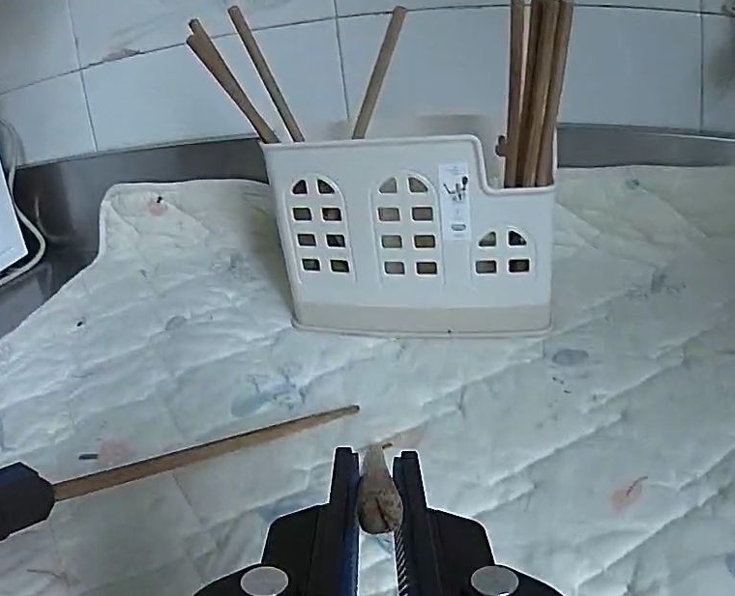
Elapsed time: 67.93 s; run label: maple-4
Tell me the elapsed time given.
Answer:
67.93 s
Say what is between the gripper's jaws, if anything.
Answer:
A small brownish object with a rounded near end is between the jaws, though it is not clear what it is.
Quick check: how far is the white house-shaped utensil holder seen at (419, 243) from the point at (712, 525)? Roughly is fine. Write numbers in words.
Answer:
Twenty-five centimetres.
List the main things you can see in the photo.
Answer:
There is a white holder with several wooden sticks in it, another wooden stick with a dark object at its end, a quilted pale cloth, a tiled wall and a black gripper.
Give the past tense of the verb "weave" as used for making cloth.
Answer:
The past tense of "weave" is "wove".
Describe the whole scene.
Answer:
A white plastic holder with window-shaped cutouts stands on a pale quilted cloth in front of a white tiled wall, with thin wooden sticks poking out of it. Another wooden stick extends from a dark object at the left. The black jaws of a gripper reach in from the bottom of the view.
Estimate the camera's range to the white house-shaped utensil holder seen at (419, 243). Roughly is fine. Write numbers in words.
Answer:
Thirty-nine centimetres.
From this vantage point, how far off is the point at (118, 169)? Roughly is fine. Write numbers in words.
Answer:
Sixty-four centimetres.
